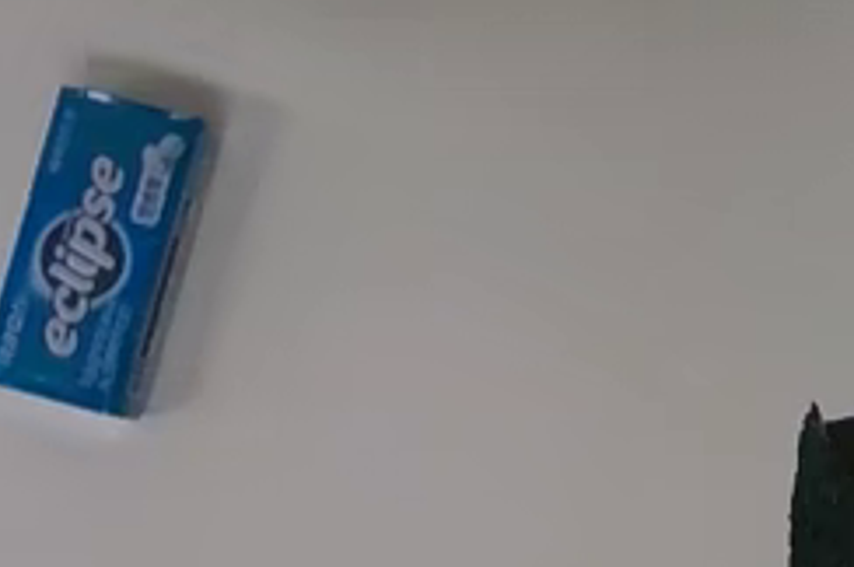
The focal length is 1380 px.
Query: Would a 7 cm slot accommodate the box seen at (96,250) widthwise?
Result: Yes.
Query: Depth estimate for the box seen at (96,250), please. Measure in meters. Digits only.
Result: 0.334
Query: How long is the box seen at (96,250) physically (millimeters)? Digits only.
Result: 76
